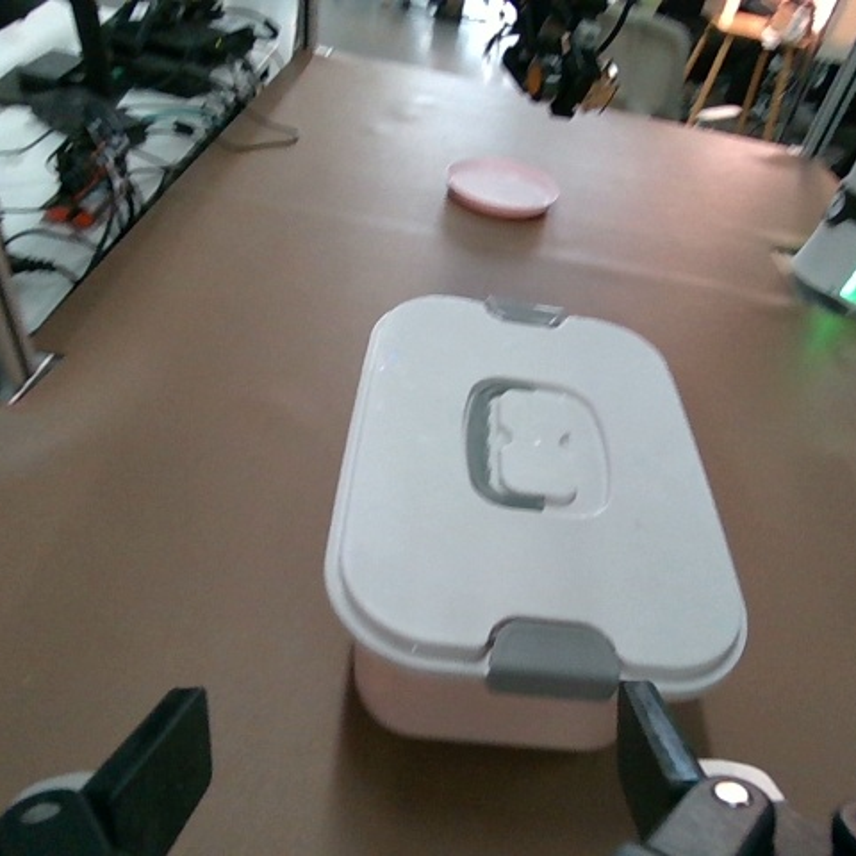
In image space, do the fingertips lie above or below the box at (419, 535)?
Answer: below
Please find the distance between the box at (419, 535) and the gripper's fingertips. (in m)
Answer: 0.217m
